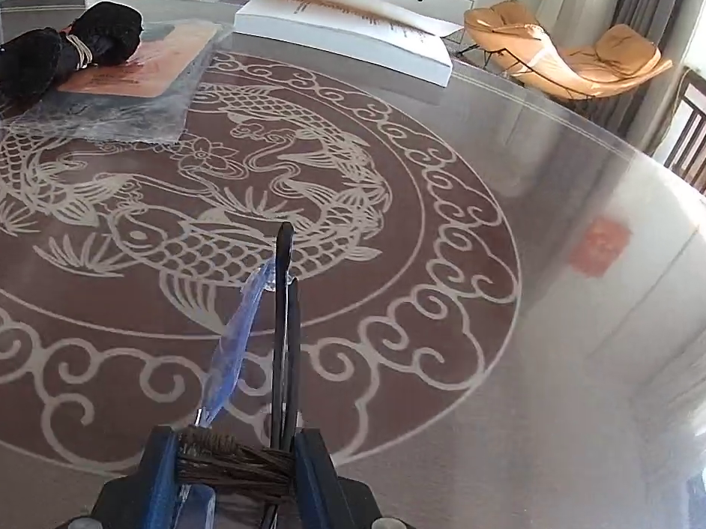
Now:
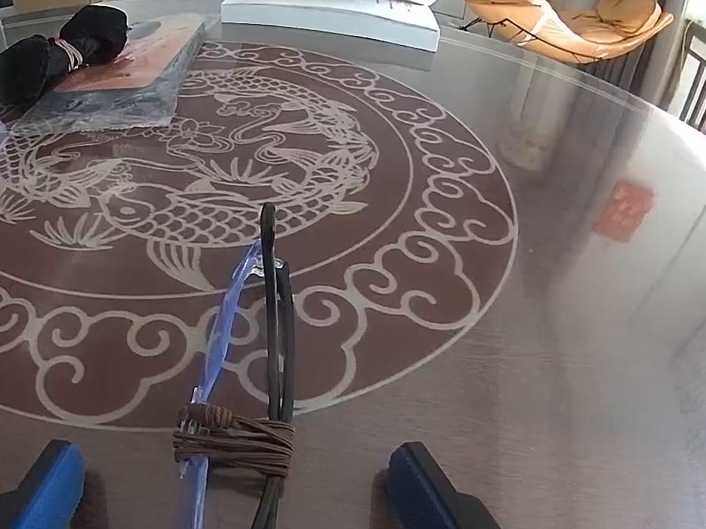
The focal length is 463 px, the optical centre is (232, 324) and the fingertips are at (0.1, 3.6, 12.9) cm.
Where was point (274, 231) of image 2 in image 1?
[289, 267]
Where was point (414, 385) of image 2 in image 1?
[420, 446]
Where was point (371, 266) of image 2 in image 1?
[384, 319]
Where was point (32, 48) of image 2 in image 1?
[44, 42]
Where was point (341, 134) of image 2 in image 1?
[355, 171]
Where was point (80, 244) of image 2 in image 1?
[88, 268]
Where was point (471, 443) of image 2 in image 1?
[470, 503]
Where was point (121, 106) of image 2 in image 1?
[129, 116]
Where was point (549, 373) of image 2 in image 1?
[543, 437]
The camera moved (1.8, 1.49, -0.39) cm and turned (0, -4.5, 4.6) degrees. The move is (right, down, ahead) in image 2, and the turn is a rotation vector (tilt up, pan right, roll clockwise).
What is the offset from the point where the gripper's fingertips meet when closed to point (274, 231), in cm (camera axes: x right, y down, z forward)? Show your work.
Match in image 1: (289, 267)
Lens distortion: small
Without the rotation = (289, 267) rotated by (0, 4.5, -4.6) degrees = (321, 260)
Shift in x = 321 - 274 = 47 px
Pixels from centre = 321 - 232 = 89 px
Depth = (focal length · move right - pixels from centre · move ahead) / shift = (463 · 1.8 - 89 · (-0.39)) / 47 = (833.4 - (-34.71)) / 47 = 868.11 / 47 = 18.5 cm
Right of the camera = (x - centre x) · depth / focal length = (274 - 232) · 18.5 / 463 = 1.7 cm
Down from the camera = (y - centre y) · depth / focal length = (231 - 324) · 18.5 / 463 = -3.7 cm
From the fingertips = (right, down, depth) - fingertips = (1.7, -3.7, 18.5) - (0.1, 3.6, 12.9) = (1.6, -7.3, 5.6) cm
Between the fingers? no
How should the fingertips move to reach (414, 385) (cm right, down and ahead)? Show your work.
Match in image 1: (420, 446)
Lens distortion: too large to triangulate
Estimated depth ≈ 13.6 cm
Right of the camera ≈ 5.7 cm
Down from the camera ≈ 1.9 cm
From the fingertips = (right, down, depth) - fingertips = (5.7, 1.9, 13.6) - (0.1, 3.6, 12.9) = (5.6, -1.7, 0.7) cm
Between the fingers? no
